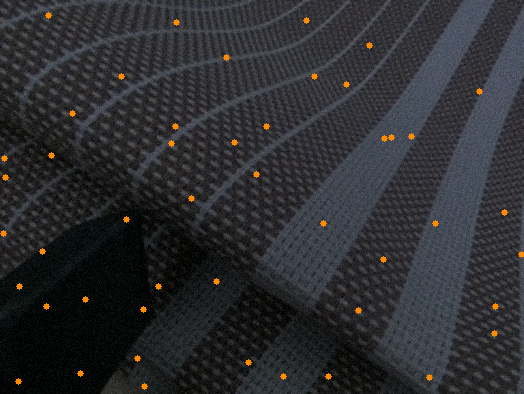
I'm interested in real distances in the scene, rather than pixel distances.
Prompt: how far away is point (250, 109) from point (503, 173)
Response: 0.077m.

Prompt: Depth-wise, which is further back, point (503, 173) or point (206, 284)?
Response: Point (503, 173).

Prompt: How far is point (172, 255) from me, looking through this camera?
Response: 0.099m.

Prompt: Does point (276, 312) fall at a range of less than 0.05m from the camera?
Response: No.

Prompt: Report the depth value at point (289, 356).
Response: 0.087m.

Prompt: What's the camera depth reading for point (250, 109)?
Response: 0.095m.

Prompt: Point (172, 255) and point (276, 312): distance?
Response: 0.024m.

